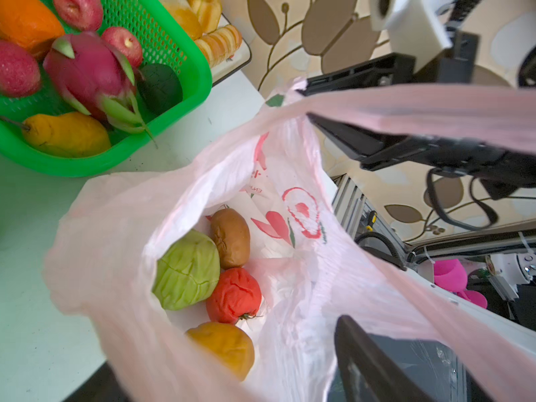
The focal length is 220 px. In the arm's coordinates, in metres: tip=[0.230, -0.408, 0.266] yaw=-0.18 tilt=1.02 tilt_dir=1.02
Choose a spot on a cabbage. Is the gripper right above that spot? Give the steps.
Cabbage: at (187, 271)
Where the gripper would land: (149, 321)
Gap right in the image ≈ 0.016 m
Gap up in the image ≈ 0.046 m
Image right, in the arm's axes = (cos(yaw), sin(yaw)) = (cos(-0.18), sin(-0.18)) = (0.984, -0.179)
Image up, in the arm's axes = (-sin(yaw), cos(yaw)) = (0.179, 0.984)
Move = gap right × image right + gap up × image up = 0.016 × (0.984, -0.179) + 0.046 × (0.179, 0.984) = (0.024, 0.042) m
New position = tip + move = (0.230, -0.408) + (0.024, 0.042) = (0.254, -0.366) m
Length of the move = √(0.024² + 0.042²) = 0.048 m
Lined up (within 0.02 m)? 0.048 ≥ 0.02, so no
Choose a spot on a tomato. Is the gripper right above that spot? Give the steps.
Tomato: at (234, 295)
Where the gripper would land: (149, 321)
Gap right in the image ≈ 0.079 m
Gap up in the image ≈ 0.026 m
Image right, in the arm's axes = (cos(yaw), sin(yaw)) = (cos(-0.18), sin(-0.18)) = (0.984, -0.179)
Image up, in the arm's axes = (-sin(yaw), cos(yaw)) = (0.179, 0.984)
Move = gap right × image right + gap up × image up = 0.079 × (0.984, -0.179) + 0.026 × (0.179, 0.984) = (0.082, 0.011) m
New position = tip + move = (0.230, -0.408) + (0.082, 0.011) = (0.312, -0.397) m
Length of the move = √(0.082² + 0.011²) = 0.083 m
Lined up (within 0.02 m)? 0.083 ≥ 0.02, so no
